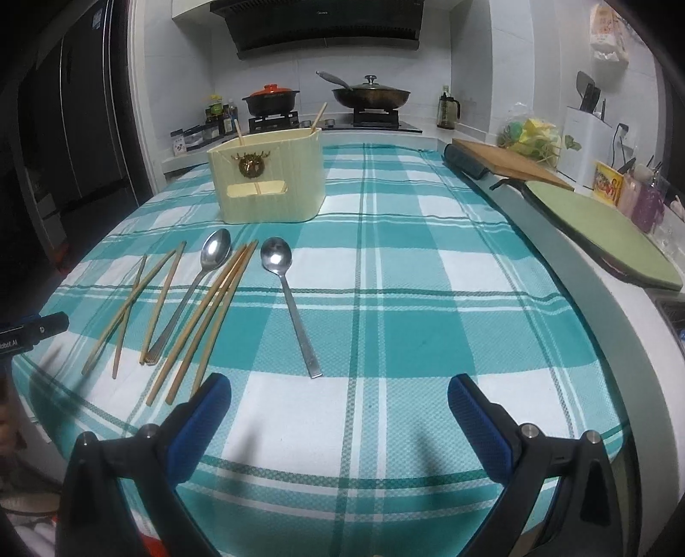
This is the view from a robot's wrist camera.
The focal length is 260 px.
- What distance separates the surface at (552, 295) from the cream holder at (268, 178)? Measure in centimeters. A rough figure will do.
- about 39 cm
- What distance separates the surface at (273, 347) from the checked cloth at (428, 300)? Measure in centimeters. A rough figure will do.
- about 15 cm
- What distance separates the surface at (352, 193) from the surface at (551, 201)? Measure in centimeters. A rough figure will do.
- about 33 cm
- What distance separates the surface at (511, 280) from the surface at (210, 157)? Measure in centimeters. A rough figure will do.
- about 42 cm
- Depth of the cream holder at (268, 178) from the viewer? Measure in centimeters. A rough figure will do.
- about 32 cm
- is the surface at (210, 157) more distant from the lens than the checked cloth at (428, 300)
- yes
